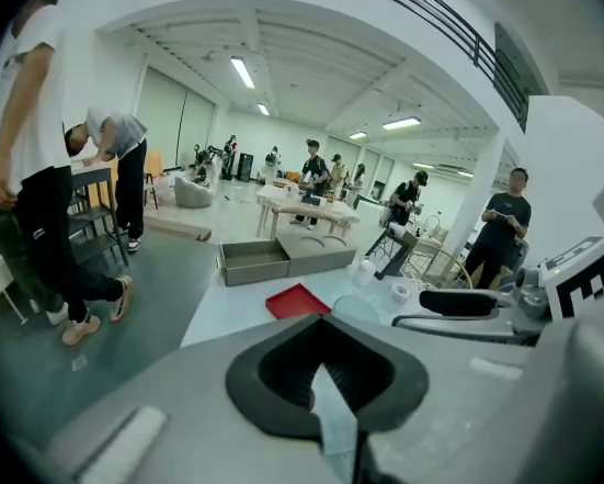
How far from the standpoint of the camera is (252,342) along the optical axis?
0.072m

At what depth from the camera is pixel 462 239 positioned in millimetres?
1688

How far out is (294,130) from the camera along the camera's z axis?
451.0 centimetres

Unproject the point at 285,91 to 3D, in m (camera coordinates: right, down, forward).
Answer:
(-0.455, -3.403, 2.960)

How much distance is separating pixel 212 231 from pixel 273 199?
1.146 meters

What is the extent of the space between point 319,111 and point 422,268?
14.282 ft

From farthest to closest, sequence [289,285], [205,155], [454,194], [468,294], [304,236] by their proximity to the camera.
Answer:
1. [454,194]
2. [205,155]
3. [304,236]
4. [289,285]
5. [468,294]

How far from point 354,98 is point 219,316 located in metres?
3.775

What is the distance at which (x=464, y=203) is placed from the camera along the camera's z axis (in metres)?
1.623

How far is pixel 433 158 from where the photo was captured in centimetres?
344.6

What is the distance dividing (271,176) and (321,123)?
7.387 ft

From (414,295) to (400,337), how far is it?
1.675 ft

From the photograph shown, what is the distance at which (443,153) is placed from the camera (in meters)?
2.959

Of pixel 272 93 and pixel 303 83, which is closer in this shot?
pixel 303 83

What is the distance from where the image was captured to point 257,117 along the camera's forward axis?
430.1 centimetres

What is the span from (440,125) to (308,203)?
2.984 metres

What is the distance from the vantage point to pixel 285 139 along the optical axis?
15.153 ft

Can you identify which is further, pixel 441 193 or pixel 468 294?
pixel 441 193

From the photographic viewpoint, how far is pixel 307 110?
3741 millimetres

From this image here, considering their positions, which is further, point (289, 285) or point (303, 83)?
point (303, 83)

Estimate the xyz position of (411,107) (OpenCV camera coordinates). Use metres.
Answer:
(1.826, -2.309, 1.952)

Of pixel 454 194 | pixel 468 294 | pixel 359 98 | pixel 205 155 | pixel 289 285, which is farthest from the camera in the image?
pixel 454 194

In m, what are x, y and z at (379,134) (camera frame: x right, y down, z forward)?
(2.104, -2.976, 3.740)
